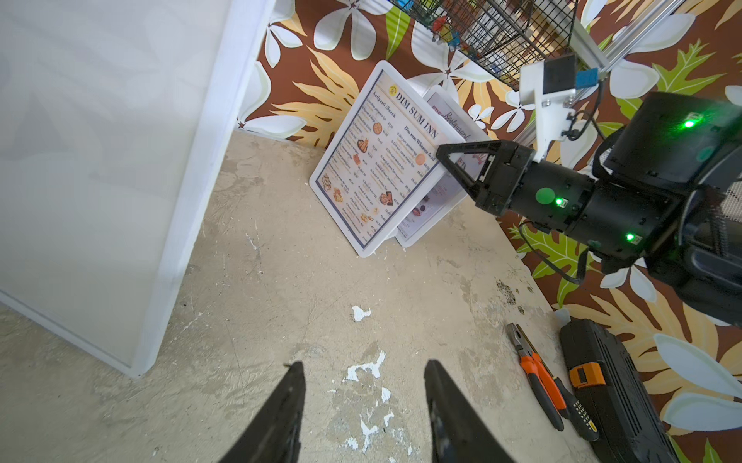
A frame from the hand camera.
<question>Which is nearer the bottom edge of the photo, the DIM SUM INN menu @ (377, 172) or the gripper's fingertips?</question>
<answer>The gripper's fingertips.</answer>
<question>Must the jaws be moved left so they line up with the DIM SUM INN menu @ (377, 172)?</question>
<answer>No.</answer>
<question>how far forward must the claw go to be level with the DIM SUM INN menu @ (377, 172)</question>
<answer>317 millimeters.</answer>
